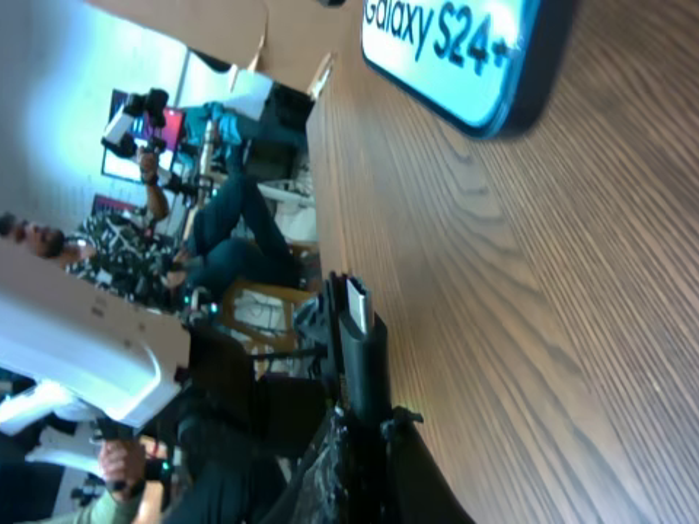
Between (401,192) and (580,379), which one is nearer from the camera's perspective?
(580,379)

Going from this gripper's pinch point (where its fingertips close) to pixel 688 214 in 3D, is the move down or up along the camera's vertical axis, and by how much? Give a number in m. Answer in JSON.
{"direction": "up", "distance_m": 0.054}

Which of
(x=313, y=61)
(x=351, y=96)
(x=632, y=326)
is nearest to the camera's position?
(x=632, y=326)

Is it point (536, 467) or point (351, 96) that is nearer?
point (536, 467)

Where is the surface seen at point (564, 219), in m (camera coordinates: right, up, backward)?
(0.118, 0.024, -0.250)

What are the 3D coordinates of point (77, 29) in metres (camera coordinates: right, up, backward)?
(-1.732, 1.489, -3.119)

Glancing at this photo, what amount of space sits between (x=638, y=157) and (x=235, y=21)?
2.213 ft

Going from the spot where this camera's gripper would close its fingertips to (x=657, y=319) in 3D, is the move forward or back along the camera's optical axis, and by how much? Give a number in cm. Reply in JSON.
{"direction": "forward", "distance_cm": 9.6}

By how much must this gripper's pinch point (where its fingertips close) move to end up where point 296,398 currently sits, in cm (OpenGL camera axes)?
(-4.7, -7.2, -27.9)

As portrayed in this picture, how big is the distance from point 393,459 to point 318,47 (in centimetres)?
78.5

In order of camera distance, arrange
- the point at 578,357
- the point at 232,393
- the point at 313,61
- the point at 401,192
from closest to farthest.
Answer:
the point at 578,357 < the point at 232,393 < the point at 401,192 < the point at 313,61

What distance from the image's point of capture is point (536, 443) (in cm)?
23.5

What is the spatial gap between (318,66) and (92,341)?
0.628 m

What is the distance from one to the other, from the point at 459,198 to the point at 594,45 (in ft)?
0.433

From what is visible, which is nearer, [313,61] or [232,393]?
[232,393]

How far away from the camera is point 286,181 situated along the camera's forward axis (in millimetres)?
3672

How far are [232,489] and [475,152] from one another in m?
0.903

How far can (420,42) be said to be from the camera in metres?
0.088

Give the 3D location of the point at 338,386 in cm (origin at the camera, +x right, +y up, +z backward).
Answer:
(-0.8, -10.6, -40.3)

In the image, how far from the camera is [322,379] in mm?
420

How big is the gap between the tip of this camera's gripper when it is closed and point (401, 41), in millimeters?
80

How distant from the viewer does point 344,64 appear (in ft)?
2.341

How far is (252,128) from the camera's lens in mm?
3818

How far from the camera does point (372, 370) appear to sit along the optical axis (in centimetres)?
8.4

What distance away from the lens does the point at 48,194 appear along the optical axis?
3.170 meters

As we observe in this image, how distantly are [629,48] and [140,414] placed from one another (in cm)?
35.7

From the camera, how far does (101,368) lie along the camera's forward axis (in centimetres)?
29.1
